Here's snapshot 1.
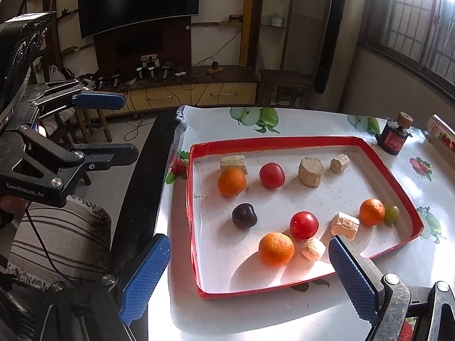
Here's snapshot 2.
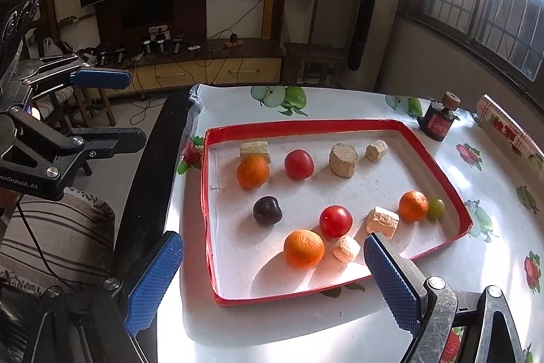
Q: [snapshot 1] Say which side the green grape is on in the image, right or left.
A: right
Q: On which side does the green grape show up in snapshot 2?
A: right
